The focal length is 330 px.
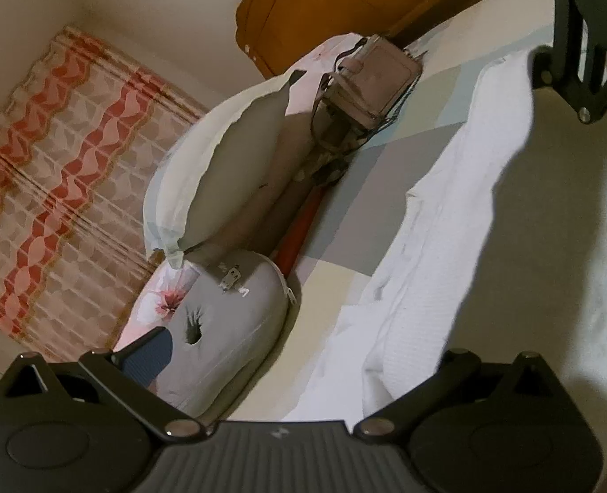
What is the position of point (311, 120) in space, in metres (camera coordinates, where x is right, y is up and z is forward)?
(0.021, 0.293, 0.736)

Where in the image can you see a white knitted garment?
(452, 237)

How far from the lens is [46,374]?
0.064 m

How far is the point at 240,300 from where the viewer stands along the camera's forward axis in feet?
1.630

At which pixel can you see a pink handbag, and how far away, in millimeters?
(377, 82), 630 millimeters

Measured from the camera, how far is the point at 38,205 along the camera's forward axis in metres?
1.853

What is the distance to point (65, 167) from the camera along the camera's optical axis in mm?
1927

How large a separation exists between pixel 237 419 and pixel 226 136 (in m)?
0.454

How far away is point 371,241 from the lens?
0.415 metres

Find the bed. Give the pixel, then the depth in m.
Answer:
[386,175], 0.492 m

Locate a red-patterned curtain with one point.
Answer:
(48,193)

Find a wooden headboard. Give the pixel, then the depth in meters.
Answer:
[328,2], 0.896 meters

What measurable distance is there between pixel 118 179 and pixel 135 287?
0.792 meters

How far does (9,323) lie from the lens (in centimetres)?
176.4

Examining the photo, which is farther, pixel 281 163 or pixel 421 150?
pixel 281 163

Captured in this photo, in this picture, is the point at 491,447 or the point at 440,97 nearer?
the point at 491,447

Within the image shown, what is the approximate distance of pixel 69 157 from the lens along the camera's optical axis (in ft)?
6.345

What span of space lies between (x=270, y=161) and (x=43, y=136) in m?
2.306

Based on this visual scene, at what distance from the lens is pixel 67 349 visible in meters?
1.942

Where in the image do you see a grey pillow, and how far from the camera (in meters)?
[235, 162], 0.570 meters

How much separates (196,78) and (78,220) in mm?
1407

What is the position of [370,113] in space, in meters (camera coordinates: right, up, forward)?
(0.141, 0.275, 0.642)

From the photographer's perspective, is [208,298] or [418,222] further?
[208,298]
